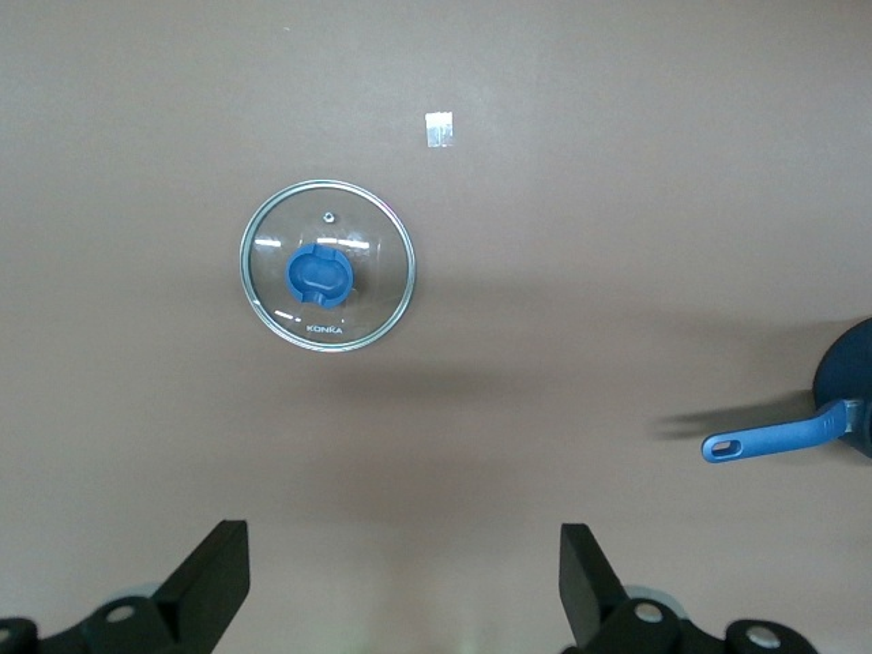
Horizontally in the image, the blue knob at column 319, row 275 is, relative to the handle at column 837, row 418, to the left.
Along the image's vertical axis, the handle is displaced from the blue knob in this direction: down.
